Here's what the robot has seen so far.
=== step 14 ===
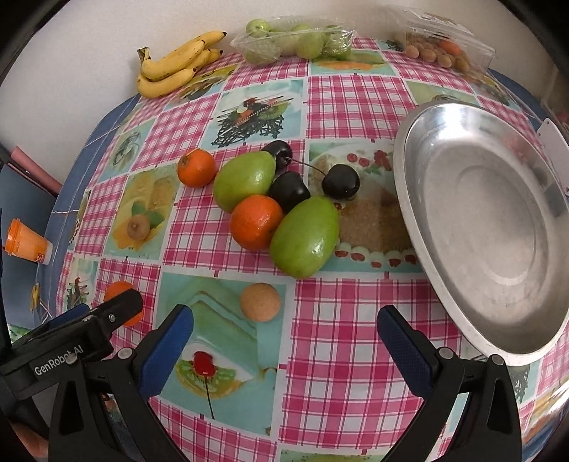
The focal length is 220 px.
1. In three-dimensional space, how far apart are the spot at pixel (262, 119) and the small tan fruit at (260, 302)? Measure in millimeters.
186 mm
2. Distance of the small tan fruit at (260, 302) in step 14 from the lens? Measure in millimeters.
126 mm
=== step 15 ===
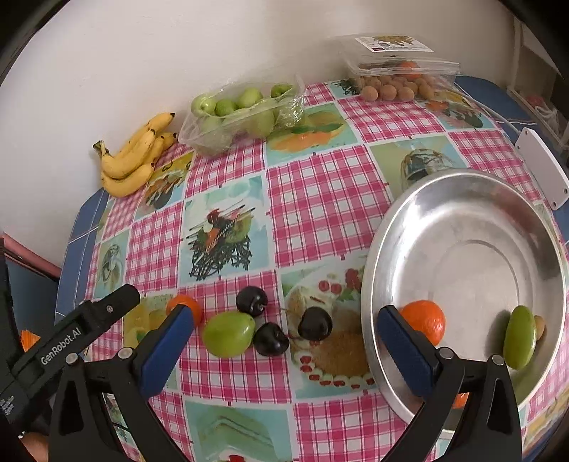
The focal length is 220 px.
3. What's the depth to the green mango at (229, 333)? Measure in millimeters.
154 mm
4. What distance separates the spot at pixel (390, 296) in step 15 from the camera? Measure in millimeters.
153 mm
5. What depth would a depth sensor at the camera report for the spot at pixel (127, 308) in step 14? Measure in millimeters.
113 mm
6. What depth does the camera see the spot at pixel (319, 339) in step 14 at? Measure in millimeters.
127 mm
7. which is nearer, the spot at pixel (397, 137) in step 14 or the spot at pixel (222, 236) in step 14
The spot at pixel (397, 137) in step 14
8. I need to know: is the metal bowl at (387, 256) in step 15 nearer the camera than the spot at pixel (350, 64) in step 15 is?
Yes
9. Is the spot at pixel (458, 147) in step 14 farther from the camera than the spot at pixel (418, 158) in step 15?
No
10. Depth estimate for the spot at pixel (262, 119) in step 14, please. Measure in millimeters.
206 mm
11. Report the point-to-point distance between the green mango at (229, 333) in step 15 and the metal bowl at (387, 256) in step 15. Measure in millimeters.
135 mm
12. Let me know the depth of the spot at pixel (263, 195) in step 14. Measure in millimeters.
149 mm
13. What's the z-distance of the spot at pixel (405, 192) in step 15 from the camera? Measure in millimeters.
154 mm
